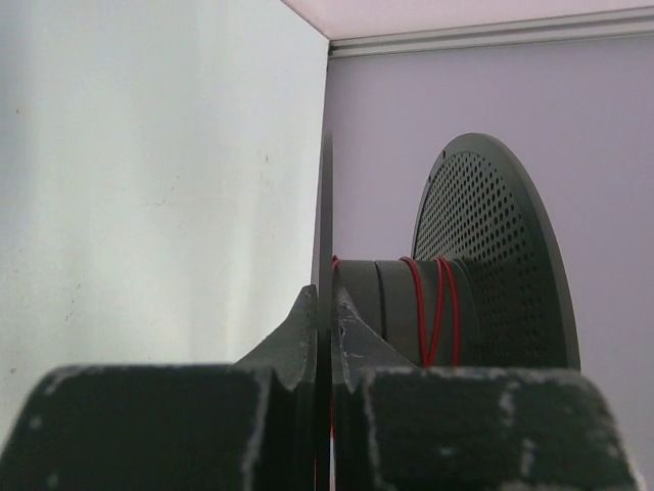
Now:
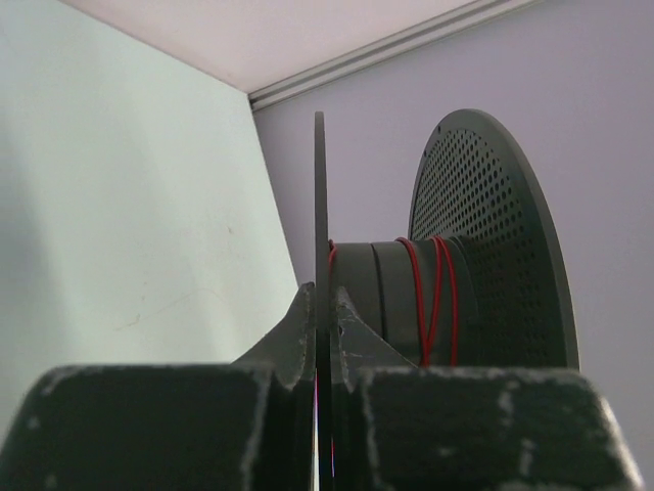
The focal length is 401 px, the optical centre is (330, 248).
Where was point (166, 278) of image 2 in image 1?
[196, 179]
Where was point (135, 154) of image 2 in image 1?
[203, 69]
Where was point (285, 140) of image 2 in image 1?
[351, 94]
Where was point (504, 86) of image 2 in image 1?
[571, 109]
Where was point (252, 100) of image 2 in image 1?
[333, 47]
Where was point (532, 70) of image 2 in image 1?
[605, 102]
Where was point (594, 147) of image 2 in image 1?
[633, 198]
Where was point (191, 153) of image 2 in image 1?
[254, 82]
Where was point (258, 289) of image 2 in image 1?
[275, 217]
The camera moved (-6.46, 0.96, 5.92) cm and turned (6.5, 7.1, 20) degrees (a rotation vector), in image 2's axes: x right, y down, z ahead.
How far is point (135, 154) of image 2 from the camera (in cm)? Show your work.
Same point in image 1: (203, 69)
Lens distortion: small
Corrected for the turn = (203, 69) rotated by (-6.5, -7.1, -20) degrees = (105, 175)
Disparity in x = 105 - 135 = -30 px
Pixels from centre = 105 - 330 = -225 px
Depth = (focal length * move right - pixels from centre * move ahead) / disparity = (401 * (-6.46) - (-225) * 5.92) / (-30) = (-2590.46 - (-1332)) / (-30) = -1258.46 / (-30) = 41.9 cm
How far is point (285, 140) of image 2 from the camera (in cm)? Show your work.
Same point in image 1: (351, 94)
Lens distortion: small
Corrected for the turn = (351, 94) rotated by (-6.5, -7.1, -20) degrees = (257, 153)
Disparity in x = 257 - 285 = -28 px
Pixels from centre = 257 - 330 = -73 px
Depth = (focal length * move right - pixels from centre * move ahead) / disparity = (401 * (-6.46) - (-73) * 5.92) / (-28) = (-2590.46 - (-432.16)) / (-28) = -2158.3 / (-28) = 77.1 cm
